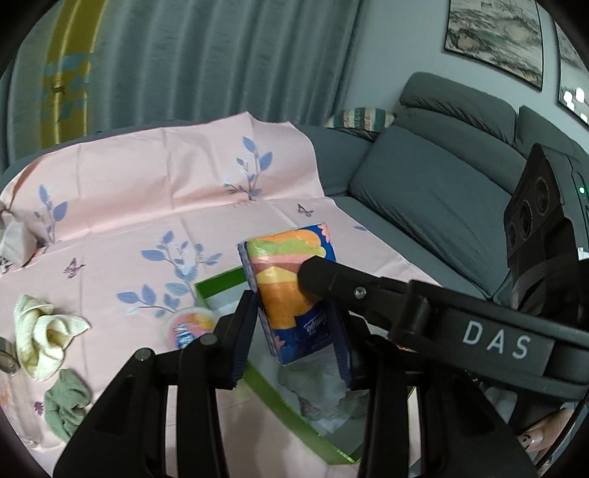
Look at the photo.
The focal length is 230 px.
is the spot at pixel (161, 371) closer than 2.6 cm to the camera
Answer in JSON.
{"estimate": false}
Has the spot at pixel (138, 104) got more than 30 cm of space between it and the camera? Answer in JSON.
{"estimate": true}
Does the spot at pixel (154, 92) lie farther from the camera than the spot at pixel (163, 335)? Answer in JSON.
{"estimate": true}
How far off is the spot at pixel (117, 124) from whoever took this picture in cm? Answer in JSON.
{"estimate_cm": 59.6}
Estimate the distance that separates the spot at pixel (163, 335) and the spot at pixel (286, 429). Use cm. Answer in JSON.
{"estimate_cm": 19.9}
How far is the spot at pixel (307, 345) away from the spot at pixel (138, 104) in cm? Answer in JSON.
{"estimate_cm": 99.8}
